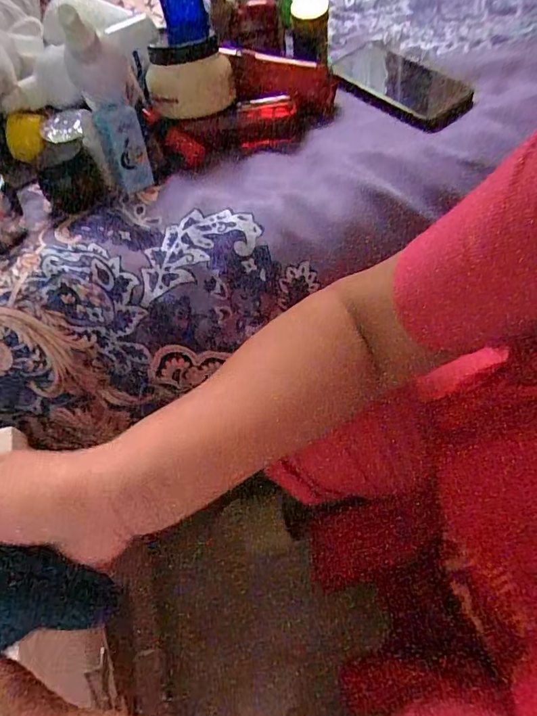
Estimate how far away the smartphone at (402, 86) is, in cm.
53.4
